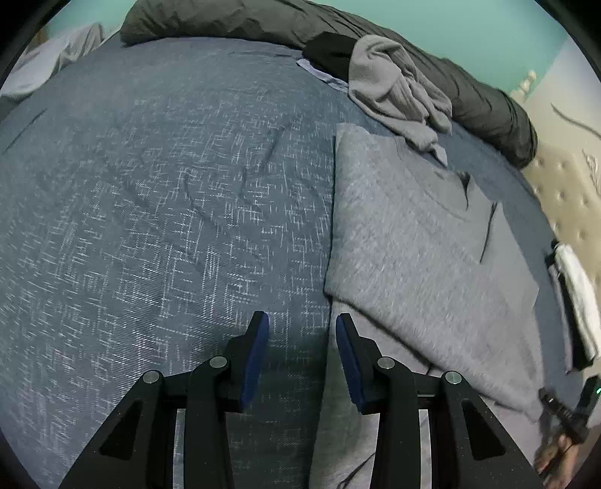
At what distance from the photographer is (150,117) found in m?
0.202

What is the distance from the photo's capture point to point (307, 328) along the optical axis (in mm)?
158

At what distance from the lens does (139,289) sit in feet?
0.432

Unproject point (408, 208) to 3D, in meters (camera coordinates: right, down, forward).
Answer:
(0.122, -0.054, 0.240)

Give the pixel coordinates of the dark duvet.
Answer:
(469, 86)

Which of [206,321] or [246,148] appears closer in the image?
[206,321]

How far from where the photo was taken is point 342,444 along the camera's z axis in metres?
0.118

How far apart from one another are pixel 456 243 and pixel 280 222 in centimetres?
22.1

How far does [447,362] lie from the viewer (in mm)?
160

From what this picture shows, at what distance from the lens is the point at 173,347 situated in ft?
0.415

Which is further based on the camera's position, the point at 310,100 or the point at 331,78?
the point at 331,78

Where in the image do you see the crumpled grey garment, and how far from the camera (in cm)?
(393, 86), 35.4 cm

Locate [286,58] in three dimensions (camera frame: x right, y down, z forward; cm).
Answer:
(-3.7, -48.0, 41.1)

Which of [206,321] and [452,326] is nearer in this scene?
[206,321]

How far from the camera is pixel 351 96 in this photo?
1.233 ft

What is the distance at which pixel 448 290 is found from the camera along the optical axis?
20.4cm

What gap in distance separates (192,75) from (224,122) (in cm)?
17.2

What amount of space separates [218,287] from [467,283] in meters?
0.265

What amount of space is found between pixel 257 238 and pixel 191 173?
0.090 metres
